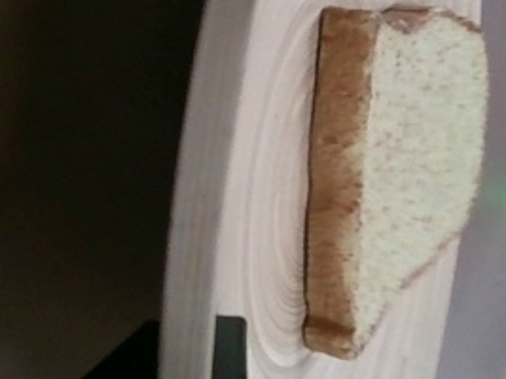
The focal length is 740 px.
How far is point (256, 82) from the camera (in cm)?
18.3
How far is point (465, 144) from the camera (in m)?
0.30
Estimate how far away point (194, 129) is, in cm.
11.9
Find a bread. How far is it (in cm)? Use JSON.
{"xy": [402, 72], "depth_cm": 22.9}
